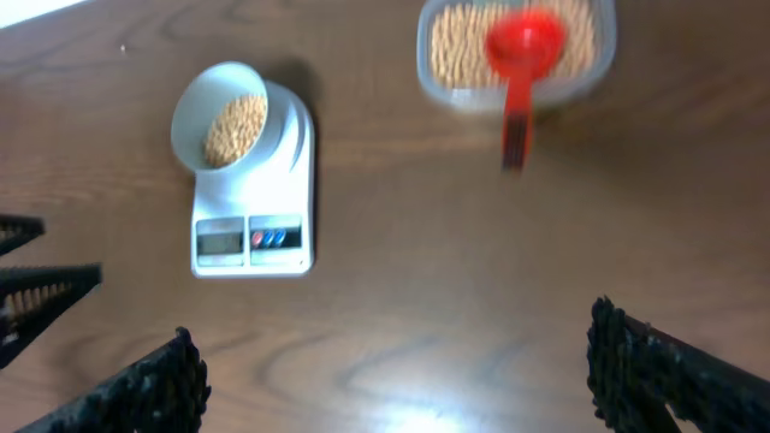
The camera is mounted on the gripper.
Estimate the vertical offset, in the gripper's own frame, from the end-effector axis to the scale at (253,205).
10.0 cm down.
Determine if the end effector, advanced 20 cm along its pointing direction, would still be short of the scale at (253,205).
Yes.
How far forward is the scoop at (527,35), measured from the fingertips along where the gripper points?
30.3 cm.
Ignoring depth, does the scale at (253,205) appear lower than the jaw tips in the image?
No.
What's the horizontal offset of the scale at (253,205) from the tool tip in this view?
14.6 cm left.
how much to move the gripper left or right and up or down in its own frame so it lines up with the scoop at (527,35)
12.6 cm right, then 7.3 cm up.
